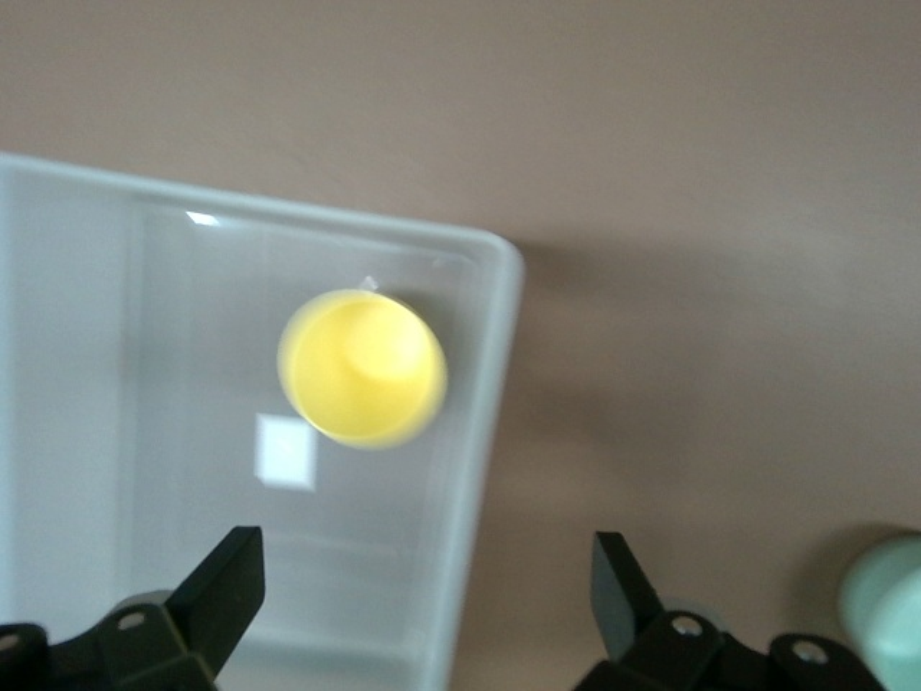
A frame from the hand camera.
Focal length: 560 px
### What horizontal direction in the frame should the small white label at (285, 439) be shifted so that it lines up with the gripper?
Right.

### From the camera's perspective, does the hand sit right or left of the cup?
Right.

